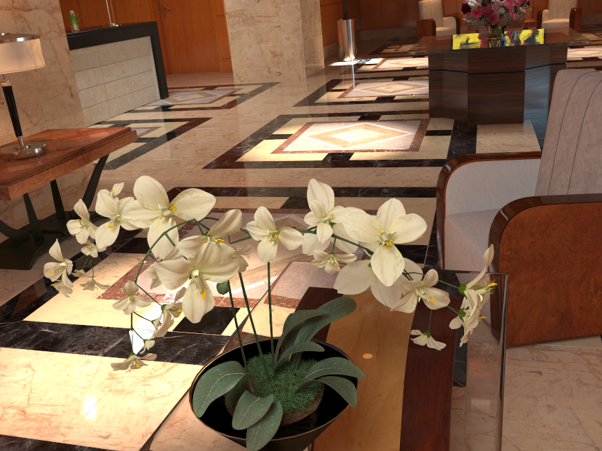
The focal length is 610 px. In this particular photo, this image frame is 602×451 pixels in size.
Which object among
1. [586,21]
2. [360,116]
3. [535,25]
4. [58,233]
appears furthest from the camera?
[586,21]

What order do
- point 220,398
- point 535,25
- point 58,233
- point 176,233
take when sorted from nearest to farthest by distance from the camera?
point 176,233 → point 220,398 → point 58,233 → point 535,25

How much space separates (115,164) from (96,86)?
2.63 meters

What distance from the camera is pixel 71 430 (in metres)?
2.15

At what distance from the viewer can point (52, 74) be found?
4.73 meters

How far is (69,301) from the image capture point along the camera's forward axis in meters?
3.10

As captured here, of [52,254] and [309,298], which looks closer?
[52,254]

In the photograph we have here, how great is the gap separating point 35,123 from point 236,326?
4.01 meters

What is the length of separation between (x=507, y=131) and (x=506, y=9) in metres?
1.27

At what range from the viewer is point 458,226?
8.68ft

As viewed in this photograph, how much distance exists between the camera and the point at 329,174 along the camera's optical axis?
480cm

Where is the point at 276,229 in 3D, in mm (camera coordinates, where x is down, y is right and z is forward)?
(6, -39, 967)

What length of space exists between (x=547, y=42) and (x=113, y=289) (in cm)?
441

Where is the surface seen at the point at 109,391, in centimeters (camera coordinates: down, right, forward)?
(63, -73, 235)

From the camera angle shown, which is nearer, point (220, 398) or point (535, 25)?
point (220, 398)

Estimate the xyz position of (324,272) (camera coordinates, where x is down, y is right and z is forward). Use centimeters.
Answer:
(15, 8, 202)

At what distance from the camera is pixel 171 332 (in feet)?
8.92

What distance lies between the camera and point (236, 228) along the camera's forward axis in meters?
0.92

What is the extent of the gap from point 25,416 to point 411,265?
1744mm

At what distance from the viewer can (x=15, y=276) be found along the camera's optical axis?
346 cm

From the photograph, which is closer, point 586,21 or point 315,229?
point 315,229

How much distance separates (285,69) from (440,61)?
4490 mm

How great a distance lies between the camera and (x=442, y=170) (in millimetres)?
2804
